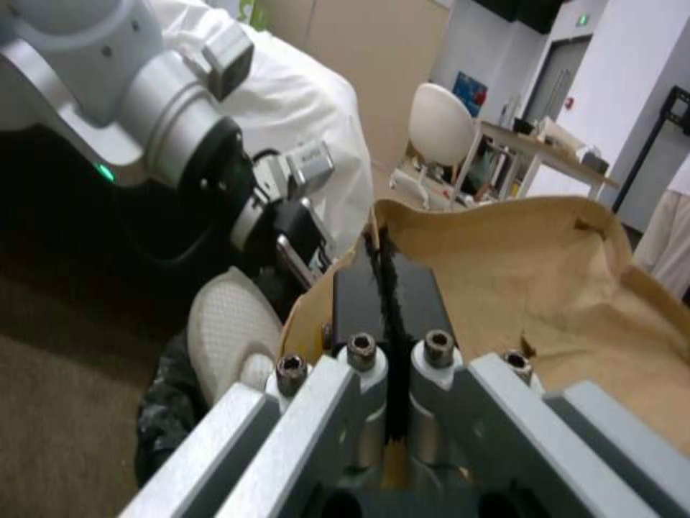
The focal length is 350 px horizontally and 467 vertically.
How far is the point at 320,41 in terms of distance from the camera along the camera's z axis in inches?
143.48

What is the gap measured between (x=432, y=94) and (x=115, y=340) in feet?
9.631

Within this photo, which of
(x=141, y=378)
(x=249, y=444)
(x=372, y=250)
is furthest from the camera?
(x=141, y=378)

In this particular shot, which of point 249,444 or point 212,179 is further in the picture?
point 212,179

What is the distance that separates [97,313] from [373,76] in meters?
3.411

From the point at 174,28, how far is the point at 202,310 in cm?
47.7

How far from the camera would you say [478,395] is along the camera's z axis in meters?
0.071

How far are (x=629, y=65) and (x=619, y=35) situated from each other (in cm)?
41.9

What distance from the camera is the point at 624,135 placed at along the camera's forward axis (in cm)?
331.4

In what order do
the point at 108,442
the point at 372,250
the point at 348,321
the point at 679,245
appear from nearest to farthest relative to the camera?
the point at 348,321
the point at 372,250
the point at 108,442
the point at 679,245

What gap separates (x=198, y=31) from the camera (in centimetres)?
56.2

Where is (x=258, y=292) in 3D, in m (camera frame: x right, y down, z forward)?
(-0.063, 0.019, 0.254)

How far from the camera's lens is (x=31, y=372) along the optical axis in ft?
2.034

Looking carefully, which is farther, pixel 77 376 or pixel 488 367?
pixel 77 376

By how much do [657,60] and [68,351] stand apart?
437.9cm

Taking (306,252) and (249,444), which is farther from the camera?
(306,252)

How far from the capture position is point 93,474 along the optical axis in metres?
0.549

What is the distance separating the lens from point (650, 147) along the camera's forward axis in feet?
10.511

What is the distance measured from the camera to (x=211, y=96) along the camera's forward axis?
0.316 meters

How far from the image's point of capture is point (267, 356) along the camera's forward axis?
8.68 inches

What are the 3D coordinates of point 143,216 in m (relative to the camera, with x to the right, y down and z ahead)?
(-0.330, -0.051, 0.570)

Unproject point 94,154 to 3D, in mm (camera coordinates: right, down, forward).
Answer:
(-183, -57, 253)

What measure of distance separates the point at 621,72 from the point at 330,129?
426.6 cm
